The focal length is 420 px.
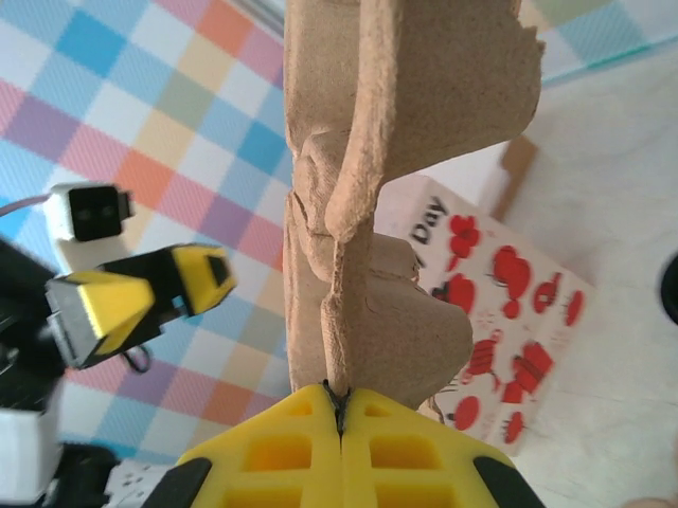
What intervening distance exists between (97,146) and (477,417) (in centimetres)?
74.7

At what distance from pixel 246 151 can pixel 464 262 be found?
0.611m

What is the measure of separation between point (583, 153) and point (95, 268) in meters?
0.593

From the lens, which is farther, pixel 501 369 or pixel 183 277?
pixel 501 369

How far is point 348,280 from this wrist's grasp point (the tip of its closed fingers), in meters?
0.032

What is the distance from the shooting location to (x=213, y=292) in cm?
33.3

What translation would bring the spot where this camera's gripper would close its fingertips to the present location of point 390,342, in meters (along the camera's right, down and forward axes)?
(0.012, -0.015, 0.005)

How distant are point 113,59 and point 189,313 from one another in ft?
2.045

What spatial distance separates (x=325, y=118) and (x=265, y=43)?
0.887 metres

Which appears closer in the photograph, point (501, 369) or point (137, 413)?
point (501, 369)

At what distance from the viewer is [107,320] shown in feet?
0.812

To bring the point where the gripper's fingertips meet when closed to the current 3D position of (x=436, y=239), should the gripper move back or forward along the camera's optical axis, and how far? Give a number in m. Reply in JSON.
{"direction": "forward", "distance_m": 0.271}

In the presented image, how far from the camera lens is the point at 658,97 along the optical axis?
0.505 metres

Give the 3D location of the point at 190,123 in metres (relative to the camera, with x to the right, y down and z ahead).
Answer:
(-0.280, -0.258, 0.808)

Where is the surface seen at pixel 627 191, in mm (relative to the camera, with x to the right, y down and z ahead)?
(345, -76, 484)

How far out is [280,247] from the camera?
909mm

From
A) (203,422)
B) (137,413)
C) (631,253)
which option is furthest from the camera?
(203,422)

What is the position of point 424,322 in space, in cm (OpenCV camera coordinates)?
(2.3, 1.7, 10.6)

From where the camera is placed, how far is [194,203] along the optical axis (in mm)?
823

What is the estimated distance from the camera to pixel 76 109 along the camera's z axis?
726 millimetres

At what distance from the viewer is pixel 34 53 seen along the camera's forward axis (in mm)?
696

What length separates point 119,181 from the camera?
75.9cm

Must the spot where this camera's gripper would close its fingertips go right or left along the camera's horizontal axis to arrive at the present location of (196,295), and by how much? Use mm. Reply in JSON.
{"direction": "left", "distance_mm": 115}

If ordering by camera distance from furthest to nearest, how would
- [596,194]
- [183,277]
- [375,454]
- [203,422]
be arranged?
[203,422], [596,194], [183,277], [375,454]

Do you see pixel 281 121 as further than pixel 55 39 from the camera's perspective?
Yes

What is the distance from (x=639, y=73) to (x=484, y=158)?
0.215 m

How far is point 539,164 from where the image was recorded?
616mm
